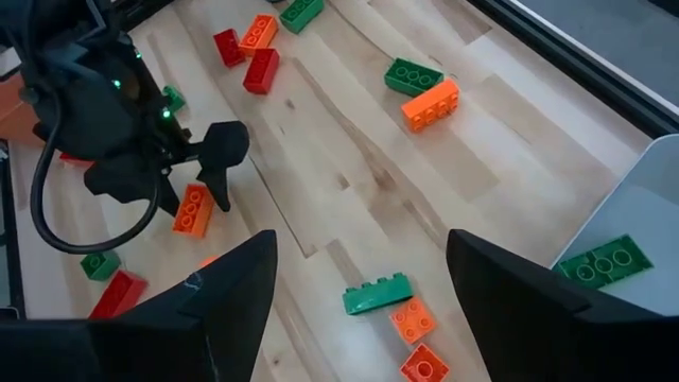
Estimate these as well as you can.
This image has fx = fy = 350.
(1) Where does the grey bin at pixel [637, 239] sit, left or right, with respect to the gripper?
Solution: right
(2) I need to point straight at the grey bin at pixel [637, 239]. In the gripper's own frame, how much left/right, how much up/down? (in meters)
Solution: 0.259 right, then 0.096 down
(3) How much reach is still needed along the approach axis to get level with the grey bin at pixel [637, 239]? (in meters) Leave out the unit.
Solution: 0.177
